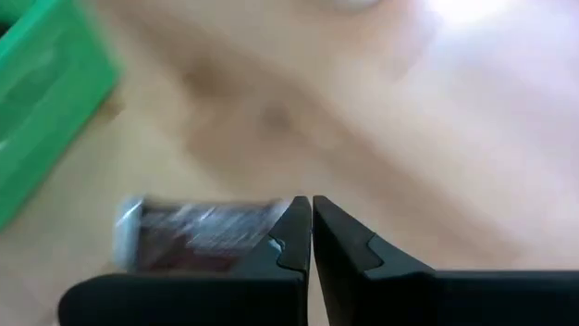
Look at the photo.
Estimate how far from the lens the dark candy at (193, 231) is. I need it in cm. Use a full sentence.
From where the picture was taken, the dark candy at (193, 231) is about 12.2 centimeters away.
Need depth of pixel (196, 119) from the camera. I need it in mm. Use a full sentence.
The camera is separated from pixel (196, 119) by 140 millimeters.
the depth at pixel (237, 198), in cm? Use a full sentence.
From where the picture was taken, pixel (237, 198) is about 13.1 centimeters away.
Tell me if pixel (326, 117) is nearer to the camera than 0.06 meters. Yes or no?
No
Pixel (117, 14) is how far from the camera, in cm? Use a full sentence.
The distance between the lens and pixel (117, 14) is 15.5 centimeters.
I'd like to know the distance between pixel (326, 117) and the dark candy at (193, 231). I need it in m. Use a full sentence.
The 3D distance between pixel (326, 117) and the dark candy at (193, 231) comes to 0.077 meters.
